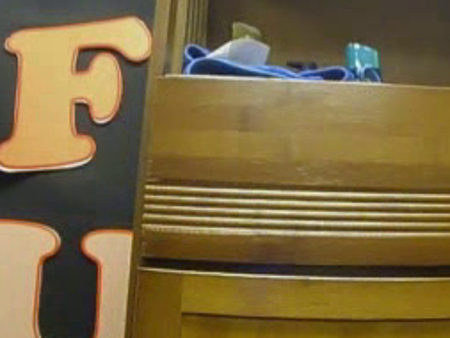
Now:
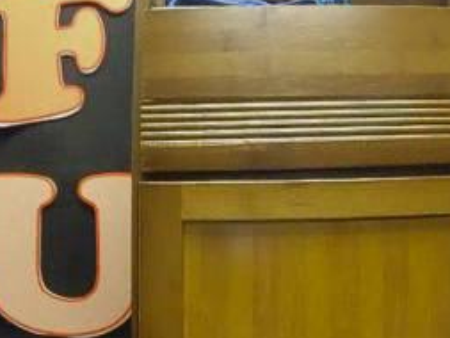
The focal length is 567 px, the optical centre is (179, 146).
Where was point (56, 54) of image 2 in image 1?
[70, 100]
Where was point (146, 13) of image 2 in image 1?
[161, 79]
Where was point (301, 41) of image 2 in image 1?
[327, 123]
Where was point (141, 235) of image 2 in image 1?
[137, 313]
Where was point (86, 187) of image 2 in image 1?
[90, 242]
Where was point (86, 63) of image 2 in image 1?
[100, 112]
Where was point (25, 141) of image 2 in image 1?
[32, 189]
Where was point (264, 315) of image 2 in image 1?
out of view
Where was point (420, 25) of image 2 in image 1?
out of view
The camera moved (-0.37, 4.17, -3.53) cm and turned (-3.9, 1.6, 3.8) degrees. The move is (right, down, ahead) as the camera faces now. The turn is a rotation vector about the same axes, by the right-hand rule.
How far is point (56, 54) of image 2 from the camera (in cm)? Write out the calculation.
Same point in image 1: (70, 100)
Lens distortion: too large to triangulate
Estimated depth: about 98.4 cm
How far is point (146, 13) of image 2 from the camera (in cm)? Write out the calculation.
Same point in image 1: (161, 79)
Lens distortion: too large to triangulate
Estimated depth: about 47.0 cm
